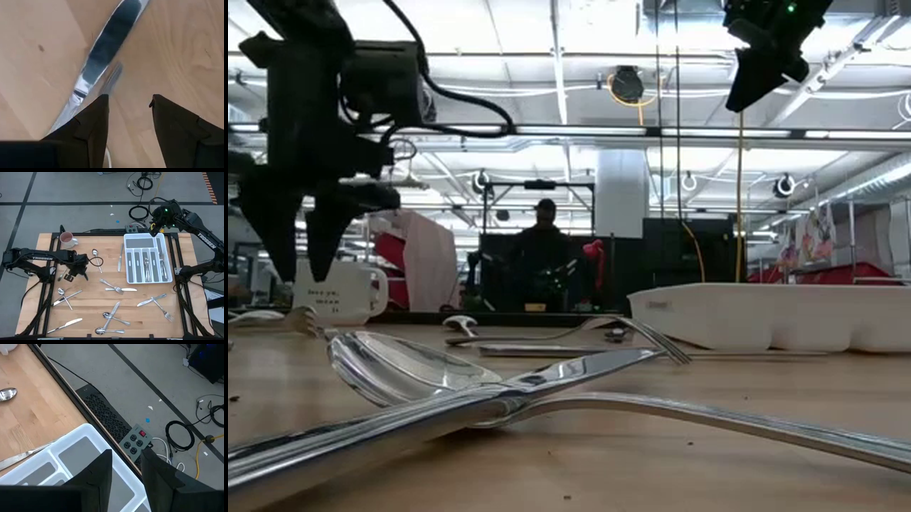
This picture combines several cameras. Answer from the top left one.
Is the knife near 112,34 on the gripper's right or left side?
left
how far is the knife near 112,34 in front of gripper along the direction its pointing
approximately 4.8 centimetres
